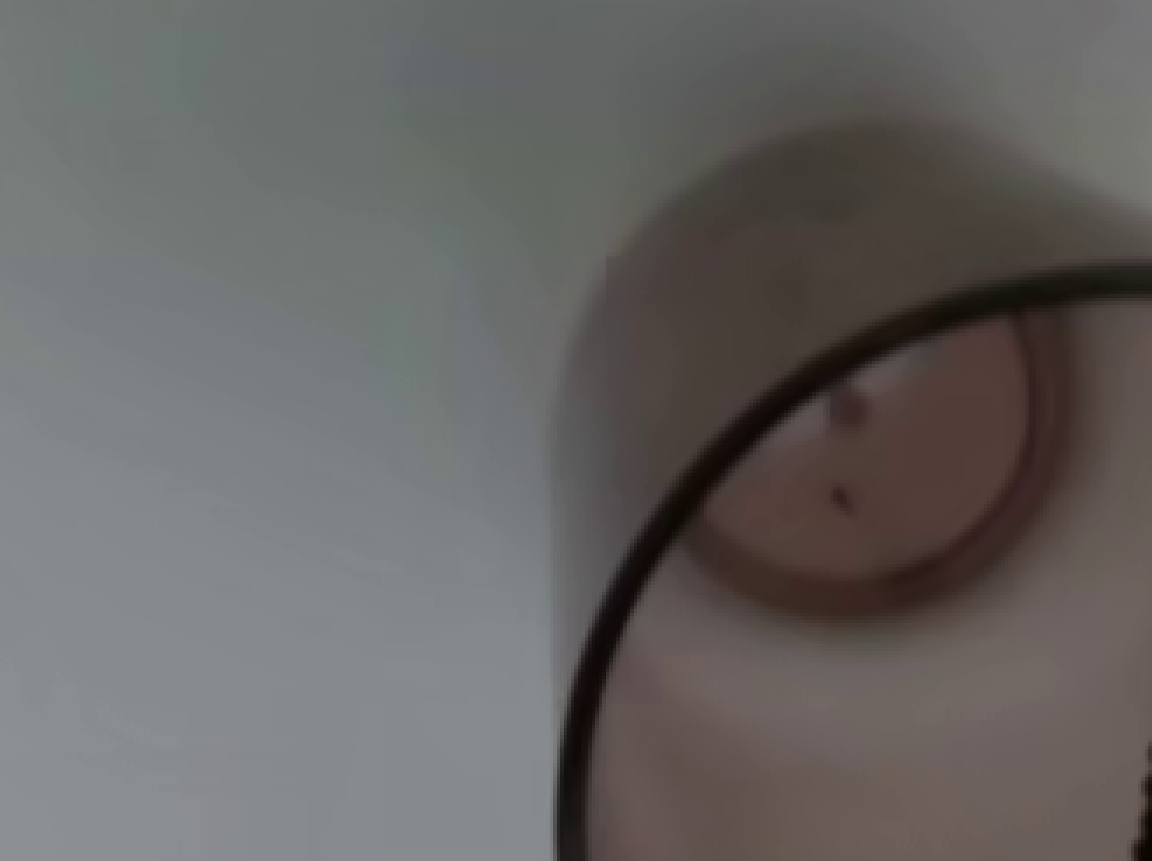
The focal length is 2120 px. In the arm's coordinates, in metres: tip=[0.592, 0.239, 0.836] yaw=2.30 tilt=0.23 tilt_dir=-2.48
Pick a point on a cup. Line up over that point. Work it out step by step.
Cup: at (1013, 586)
Where the gripper would land: (413, 333)
Offset right in the image: about 0.062 m
Offset up in the image: about -0.028 m
Image right, in the arm's axes = (cos(yaw), sin(yaw)) = (cos(2.30), sin(2.30)) = (-0.666, 0.746)
Image up, in the arm's axes = (-sin(yaw), cos(yaw)) = (-0.746, -0.666)
Move = offset right * image right + offset up * image up = 0.062 * (-0.666, 0.746) + (-0.028) * (-0.746, -0.666) = (-0.020, 0.065) m
Goal = tip + move = (0.592, 0.239) + (-0.020, 0.065) = (0.572, 0.304) m
Length of the move = sqrt((-0.020)^2 + 0.065^2) = 0.068 m
Lined up already (within 0.02 m)? 0.068 >= 0.02, so no
